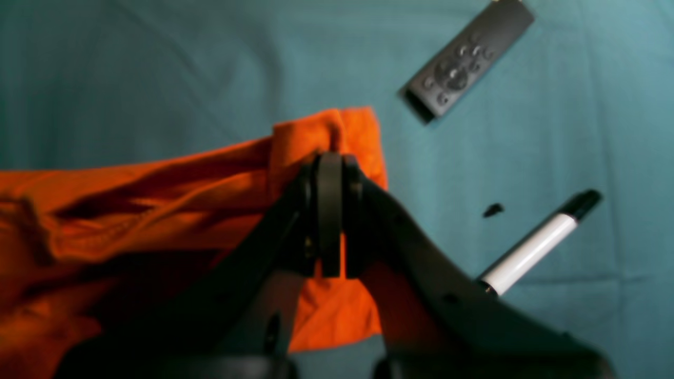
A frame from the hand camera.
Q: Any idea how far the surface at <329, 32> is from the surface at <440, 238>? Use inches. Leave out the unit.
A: 7.5
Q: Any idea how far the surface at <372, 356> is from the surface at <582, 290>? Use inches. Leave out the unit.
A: 8.0
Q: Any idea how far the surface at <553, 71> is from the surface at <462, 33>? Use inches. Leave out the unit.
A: 4.2
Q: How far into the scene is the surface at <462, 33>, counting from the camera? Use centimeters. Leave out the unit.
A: 25.6
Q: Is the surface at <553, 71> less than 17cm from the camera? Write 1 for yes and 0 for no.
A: 0
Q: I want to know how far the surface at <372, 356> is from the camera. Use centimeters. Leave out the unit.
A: 20.6
